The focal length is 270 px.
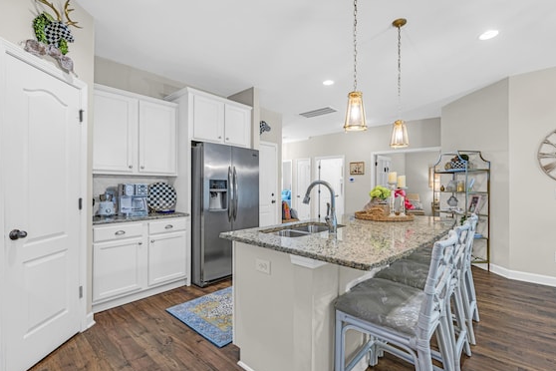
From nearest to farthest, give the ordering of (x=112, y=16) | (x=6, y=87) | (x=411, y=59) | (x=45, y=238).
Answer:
(x=6, y=87) → (x=45, y=238) → (x=112, y=16) → (x=411, y=59)

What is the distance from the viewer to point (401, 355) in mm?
1636

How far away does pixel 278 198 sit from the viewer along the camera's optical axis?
17.3 feet

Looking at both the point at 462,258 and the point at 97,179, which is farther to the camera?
the point at 97,179

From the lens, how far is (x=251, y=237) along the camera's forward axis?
5.37ft

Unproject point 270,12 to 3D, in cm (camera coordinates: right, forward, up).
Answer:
(-6, 228, 148)

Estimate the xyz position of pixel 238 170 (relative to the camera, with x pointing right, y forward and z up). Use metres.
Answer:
(-0.51, 3.62, 0.21)

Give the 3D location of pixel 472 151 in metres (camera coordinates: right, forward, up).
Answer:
(2.99, 3.96, 0.53)

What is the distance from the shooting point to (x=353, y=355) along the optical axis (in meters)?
1.72

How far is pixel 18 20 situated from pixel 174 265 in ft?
8.20

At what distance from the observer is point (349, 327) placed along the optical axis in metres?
1.41

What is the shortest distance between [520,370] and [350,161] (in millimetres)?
5464

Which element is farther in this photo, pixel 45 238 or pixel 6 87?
pixel 45 238

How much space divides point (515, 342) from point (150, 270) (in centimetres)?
340

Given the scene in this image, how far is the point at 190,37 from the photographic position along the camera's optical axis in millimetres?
2694

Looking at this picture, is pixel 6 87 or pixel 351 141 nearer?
pixel 6 87

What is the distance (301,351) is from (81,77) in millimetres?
2659

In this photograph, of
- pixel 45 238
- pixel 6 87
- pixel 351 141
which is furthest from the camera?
pixel 351 141

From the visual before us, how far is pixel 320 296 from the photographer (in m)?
1.43

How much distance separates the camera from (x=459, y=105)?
4208 millimetres

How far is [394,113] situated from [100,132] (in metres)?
4.90

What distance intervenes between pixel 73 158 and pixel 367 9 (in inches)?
105

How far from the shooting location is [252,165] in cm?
381
